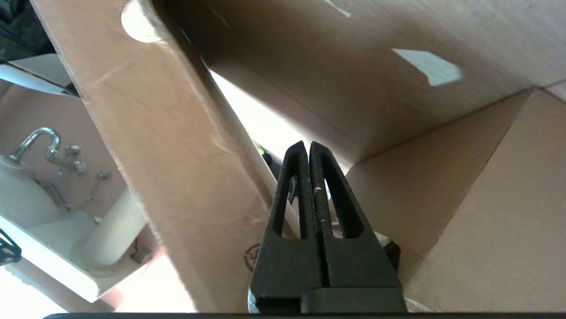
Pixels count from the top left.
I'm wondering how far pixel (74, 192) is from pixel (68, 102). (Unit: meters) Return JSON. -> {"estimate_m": 0.48}
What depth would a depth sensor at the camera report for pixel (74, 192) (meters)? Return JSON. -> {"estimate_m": 1.50}
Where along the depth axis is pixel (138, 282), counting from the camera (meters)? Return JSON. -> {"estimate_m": 1.41}
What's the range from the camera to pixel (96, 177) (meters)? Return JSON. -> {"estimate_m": 1.51}
